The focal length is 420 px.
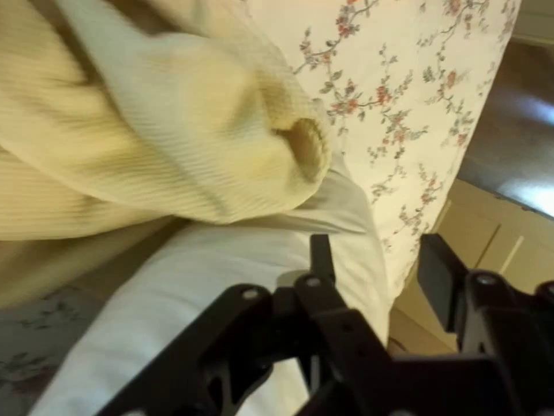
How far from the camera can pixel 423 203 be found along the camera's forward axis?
0.68m

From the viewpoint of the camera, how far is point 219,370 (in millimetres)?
95

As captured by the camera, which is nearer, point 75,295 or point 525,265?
point 75,295

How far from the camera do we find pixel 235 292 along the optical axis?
0.12 m

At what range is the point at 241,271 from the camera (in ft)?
1.01

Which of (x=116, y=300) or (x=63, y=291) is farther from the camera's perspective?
(x=63, y=291)

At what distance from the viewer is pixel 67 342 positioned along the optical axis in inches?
17.32

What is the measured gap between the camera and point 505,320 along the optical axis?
9.6 centimetres

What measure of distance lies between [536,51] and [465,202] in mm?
977

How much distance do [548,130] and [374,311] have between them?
284.0 cm

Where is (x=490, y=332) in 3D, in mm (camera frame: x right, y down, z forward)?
(48, 28, 92)

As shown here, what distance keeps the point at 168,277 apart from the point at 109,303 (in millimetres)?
51

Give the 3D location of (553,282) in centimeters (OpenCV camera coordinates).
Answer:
(8.0, 2.2, 11.8)

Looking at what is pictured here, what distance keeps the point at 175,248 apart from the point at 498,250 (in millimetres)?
1746

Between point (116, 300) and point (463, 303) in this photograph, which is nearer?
point (463, 303)

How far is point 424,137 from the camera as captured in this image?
603 mm

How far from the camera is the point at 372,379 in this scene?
0.08m

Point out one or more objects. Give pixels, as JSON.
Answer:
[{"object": "towel", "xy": [119, 139]}]
